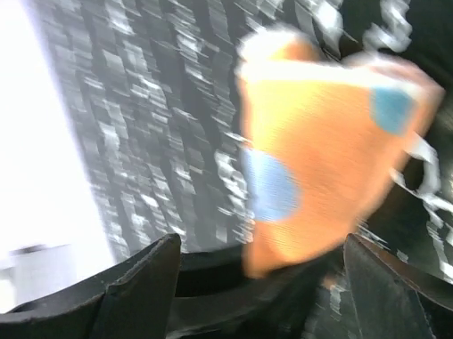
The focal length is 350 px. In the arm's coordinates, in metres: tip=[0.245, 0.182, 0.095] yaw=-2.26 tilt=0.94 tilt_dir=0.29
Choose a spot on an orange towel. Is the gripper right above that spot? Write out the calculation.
Orange towel: at (328, 127)
Going straight down, the gripper lands at: (330, 211)
Error right in the picture ≈ -0.001 m
Error up in the picture ≈ 0.043 m
Picture right, in the arm's axes = (cos(yaw), sin(yaw)) = (cos(-2.26), sin(-2.26)) = (-0.636, -0.772)
Picture up, in the arm's axes = (-sin(yaw), cos(yaw)) = (0.772, -0.636)
Move = error right × picture right + error up × picture up = -0.001 × (-0.636, -0.772) + 0.043 × (0.772, -0.636) = (0.034, -0.027) m
New position = tip + move = (0.245, 0.182) + (0.034, -0.027) = (0.279, 0.155) m
Length of the move = √(0.034² + (-0.027)²) = 0.043 m
Lined up (within 0.02 m)? 0.043 ≥ 0.02, so no
